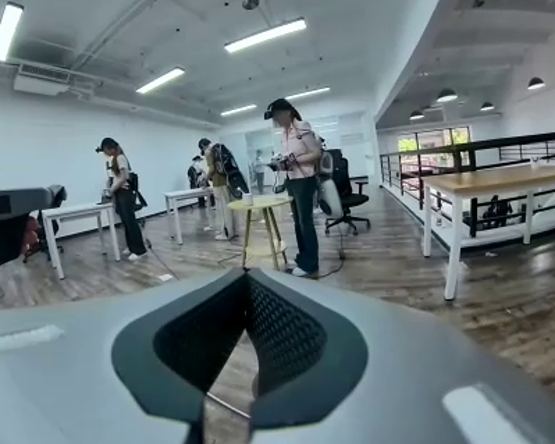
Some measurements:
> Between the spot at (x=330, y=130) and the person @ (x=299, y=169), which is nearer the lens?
the person @ (x=299, y=169)
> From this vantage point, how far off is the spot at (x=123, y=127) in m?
roughly 3.7 metres
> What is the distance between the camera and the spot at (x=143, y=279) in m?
roughly 1.9 metres
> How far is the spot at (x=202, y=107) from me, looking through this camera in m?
roughly 5.4 metres
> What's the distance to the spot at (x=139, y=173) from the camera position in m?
roughly 4.3 metres
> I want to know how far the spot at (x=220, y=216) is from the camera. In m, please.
roughly 2.9 metres
